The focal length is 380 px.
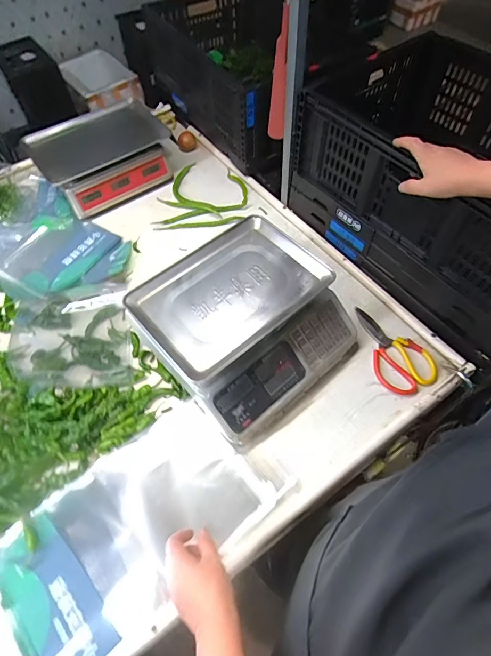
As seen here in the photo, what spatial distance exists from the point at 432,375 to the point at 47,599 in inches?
29.66

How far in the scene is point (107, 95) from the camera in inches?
92.47

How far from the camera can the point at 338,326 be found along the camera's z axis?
2.450 ft

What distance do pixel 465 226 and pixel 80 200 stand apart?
881mm

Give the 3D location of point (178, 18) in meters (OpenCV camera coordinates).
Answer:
(-0.220, -1.007, 1.230)

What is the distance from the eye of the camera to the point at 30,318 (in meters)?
0.833

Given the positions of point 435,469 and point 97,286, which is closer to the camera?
point 435,469

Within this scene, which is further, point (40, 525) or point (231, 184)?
point (231, 184)

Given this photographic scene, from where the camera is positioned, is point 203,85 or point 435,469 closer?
point 435,469

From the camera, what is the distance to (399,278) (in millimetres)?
798

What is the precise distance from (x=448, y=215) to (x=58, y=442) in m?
0.787

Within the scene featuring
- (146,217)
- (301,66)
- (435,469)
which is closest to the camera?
(435,469)

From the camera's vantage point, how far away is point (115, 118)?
41.16 inches

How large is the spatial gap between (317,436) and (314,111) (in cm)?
62.0

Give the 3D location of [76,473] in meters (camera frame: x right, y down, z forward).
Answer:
(-0.291, 0.250, 0.648)

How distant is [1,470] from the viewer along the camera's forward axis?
2.141 ft

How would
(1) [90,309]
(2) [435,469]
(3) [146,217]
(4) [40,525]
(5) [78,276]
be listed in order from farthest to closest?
1. (3) [146,217]
2. (5) [78,276]
3. (1) [90,309]
4. (4) [40,525]
5. (2) [435,469]

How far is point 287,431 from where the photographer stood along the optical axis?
0.684m

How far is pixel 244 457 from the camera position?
666 mm

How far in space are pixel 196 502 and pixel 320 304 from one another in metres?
0.420

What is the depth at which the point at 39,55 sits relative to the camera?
6.440 ft

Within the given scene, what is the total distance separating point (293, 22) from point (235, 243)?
39.5 cm

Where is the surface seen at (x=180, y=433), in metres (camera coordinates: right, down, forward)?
(-0.119, 0.195, 0.695)
